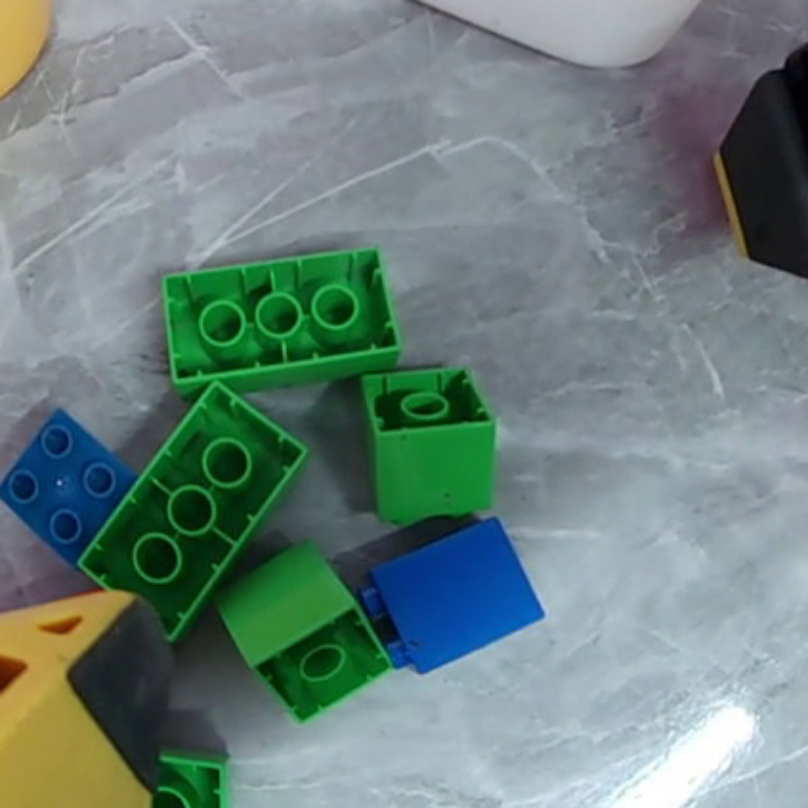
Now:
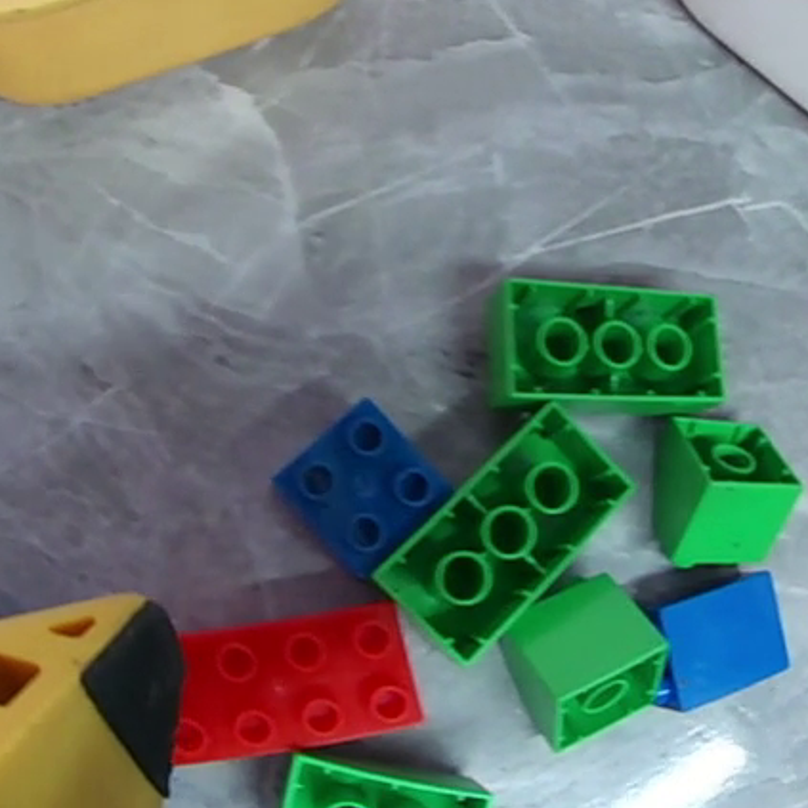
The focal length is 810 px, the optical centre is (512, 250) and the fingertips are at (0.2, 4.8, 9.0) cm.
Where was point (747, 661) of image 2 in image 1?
[490, 613]
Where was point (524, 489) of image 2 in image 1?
[202, 468]
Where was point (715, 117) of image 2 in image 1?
[407, 71]
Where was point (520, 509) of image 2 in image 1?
[199, 486]
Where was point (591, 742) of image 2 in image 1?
[341, 711]
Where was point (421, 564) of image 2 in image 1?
[119, 549]
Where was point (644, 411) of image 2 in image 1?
[329, 375]
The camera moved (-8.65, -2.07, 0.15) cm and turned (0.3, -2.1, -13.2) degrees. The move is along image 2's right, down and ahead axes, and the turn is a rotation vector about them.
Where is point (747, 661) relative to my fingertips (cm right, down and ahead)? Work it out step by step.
In image 1: (490, 613)
Lens distortion: too large to triangulate
Depth ≈ 19.5 cm
Right of the camera ≈ 6.6 cm
Down from the camera ≈ 11.4 cm
From the fingertips = (right, down, depth) − fingertips = (6.6, 11.4, 19.5) − (0.2, 4.8, 9.0) = (6.4, 6.6, 10.5) cm
Between the fingers? no
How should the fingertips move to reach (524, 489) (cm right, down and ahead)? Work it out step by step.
In image 1: (202, 468)
Lens distortion: too large to triangulate
Depth ≈ 19.2 cm
Right of the camera ≈ 0.3 cm
Down from the camera ≈ 5.9 cm
From the fingertips = (right, down, depth) − fingertips = (0.3, 5.9, 19.2) − (0.2, 4.8, 9.0) = (0.1, 1.1, 10.2) cm
Between the fingers? no
